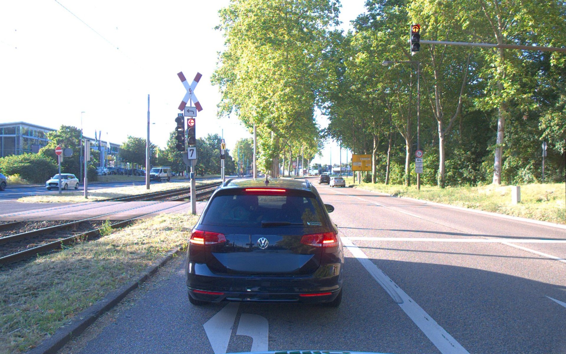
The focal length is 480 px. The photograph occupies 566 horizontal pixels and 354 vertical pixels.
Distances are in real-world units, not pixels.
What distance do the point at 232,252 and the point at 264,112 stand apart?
36763 mm

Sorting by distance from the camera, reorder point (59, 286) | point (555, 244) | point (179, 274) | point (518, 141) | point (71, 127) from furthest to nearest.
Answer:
1. point (71, 127)
2. point (518, 141)
3. point (555, 244)
4. point (179, 274)
5. point (59, 286)

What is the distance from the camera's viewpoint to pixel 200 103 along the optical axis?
15568 mm

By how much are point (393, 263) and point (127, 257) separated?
453cm

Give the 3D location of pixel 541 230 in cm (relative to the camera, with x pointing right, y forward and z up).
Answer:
(748, 1401, -159)

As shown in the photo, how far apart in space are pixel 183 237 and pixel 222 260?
6.21 m

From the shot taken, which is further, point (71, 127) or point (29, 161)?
point (71, 127)

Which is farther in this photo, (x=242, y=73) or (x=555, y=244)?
(x=242, y=73)

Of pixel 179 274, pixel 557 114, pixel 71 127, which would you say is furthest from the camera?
pixel 71 127

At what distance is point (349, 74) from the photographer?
50634mm

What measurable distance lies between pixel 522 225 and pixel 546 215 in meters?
2.13

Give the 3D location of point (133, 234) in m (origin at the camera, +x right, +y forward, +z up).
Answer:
(-3.53, 10.94, -1.32)

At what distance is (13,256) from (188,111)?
23.5 ft

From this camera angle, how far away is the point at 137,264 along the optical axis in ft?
24.0

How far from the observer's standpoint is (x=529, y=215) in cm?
1791

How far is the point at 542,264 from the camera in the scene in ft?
27.9

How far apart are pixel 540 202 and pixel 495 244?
1165 centimetres

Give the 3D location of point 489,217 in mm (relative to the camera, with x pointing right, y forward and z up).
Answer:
(7832, 18495, -1605)

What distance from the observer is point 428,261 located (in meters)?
8.64

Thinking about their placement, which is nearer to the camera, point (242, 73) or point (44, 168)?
point (242, 73)

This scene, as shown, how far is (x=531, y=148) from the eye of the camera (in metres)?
40.7

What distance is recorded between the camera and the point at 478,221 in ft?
54.3

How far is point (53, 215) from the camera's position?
1735 cm
